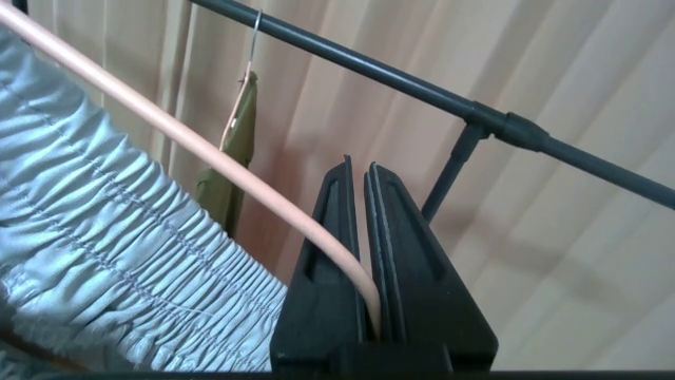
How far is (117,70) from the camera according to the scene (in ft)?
2.707

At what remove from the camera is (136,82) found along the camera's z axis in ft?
2.758
